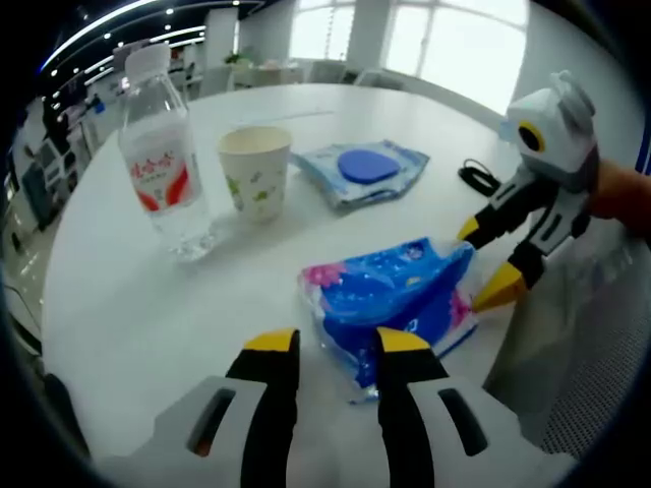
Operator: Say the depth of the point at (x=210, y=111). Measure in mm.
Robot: 503 mm
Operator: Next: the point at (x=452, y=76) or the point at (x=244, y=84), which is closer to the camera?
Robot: the point at (x=452, y=76)
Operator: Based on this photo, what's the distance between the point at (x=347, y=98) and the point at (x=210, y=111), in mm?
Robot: 528 mm
